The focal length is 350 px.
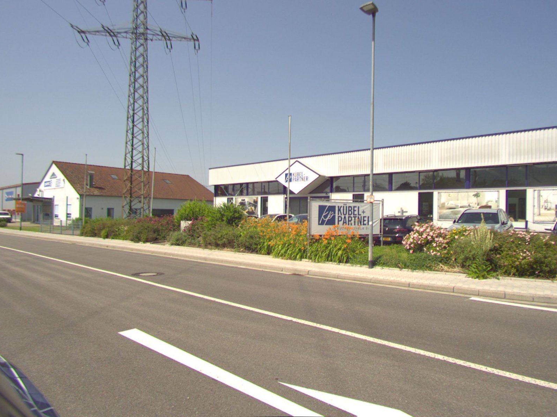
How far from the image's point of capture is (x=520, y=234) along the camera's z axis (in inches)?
357

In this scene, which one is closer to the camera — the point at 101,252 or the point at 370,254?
the point at 370,254

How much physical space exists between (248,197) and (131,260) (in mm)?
28048

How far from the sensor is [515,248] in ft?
28.4

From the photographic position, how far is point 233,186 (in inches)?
1854

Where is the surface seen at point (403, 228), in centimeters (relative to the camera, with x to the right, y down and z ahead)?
(507, 79, 1380)

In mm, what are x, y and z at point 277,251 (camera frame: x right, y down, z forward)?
(-15, 1572, 12993)

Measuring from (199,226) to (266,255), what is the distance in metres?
6.11

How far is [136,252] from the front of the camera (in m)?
16.3

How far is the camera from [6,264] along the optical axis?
35.7 ft

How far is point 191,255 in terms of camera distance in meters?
14.2

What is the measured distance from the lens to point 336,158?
31760mm

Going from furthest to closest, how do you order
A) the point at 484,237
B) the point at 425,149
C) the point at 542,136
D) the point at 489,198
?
the point at 425,149, the point at 489,198, the point at 542,136, the point at 484,237

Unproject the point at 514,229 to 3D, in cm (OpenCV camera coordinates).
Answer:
(650, 58, 928)

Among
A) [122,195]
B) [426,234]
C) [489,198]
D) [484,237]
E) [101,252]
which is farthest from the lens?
[122,195]

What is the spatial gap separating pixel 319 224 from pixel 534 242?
6300mm

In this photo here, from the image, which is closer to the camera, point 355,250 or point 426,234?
point 426,234

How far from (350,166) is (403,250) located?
19802 mm

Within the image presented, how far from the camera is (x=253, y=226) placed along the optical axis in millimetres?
14985

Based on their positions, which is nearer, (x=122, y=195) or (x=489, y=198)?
(x=489, y=198)

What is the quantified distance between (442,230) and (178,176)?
57.4 m

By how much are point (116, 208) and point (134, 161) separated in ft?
24.3

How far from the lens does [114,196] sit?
4554 cm
